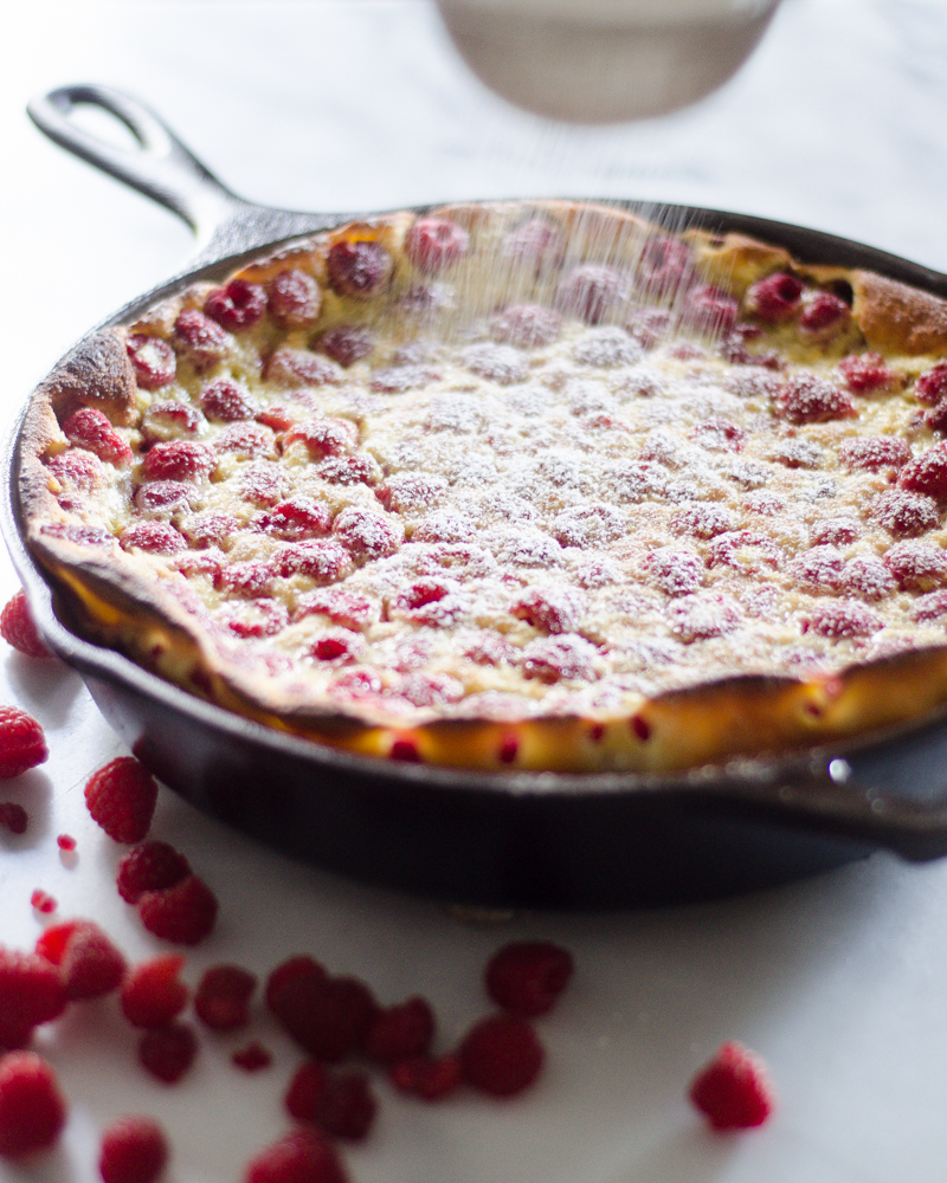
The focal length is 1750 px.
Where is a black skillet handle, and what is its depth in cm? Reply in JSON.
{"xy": [166, 173], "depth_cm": 58.6}
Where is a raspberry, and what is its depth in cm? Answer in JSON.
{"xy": [733, 1090], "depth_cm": 39.4}
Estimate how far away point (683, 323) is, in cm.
57.4
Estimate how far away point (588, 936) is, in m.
0.436
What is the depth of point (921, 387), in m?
0.531
